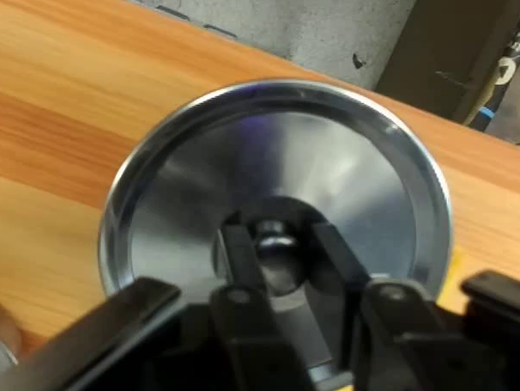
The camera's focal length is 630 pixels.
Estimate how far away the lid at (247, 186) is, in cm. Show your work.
Actual span: about 9.3 cm
Opposite edges: (113, 186), (446, 188)
Span in pixels = sqrt((446 - 113)^2 + (188 - 186)^2) = 333 px
Distance = focal length * actual span / span in pixels = 630 * 9.3 / 333 = 17.6 cm
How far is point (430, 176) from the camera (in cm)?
17.4
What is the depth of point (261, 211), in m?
0.171
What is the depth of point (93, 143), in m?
0.235
